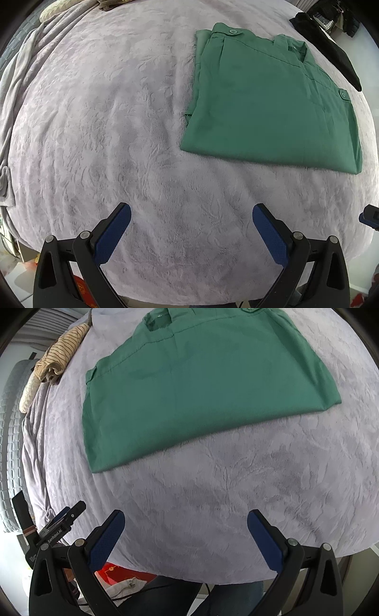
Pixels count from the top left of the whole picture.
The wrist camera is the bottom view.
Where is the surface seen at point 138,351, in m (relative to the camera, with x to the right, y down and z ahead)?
(-0.104, -0.259, 0.227)

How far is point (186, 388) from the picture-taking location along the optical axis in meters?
0.196

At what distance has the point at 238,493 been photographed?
0.190 metres

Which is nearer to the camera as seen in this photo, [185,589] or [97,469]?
[97,469]

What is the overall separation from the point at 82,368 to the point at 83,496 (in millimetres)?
441

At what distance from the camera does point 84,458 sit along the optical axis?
1.073 feet

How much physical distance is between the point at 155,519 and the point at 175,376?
246 millimetres

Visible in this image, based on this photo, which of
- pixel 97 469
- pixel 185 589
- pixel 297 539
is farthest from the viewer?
pixel 185 589

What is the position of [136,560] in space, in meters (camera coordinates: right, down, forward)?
(-0.115, 0.209, 0.279)

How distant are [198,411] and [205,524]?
0.544 feet

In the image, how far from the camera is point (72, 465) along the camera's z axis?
0.364 metres

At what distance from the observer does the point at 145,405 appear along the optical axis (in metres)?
0.224

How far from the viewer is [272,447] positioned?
0.169m

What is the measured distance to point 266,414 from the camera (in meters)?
0.160

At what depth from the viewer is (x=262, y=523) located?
83mm

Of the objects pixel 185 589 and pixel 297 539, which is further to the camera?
pixel 185 589

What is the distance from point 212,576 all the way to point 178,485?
18.1 centimetres
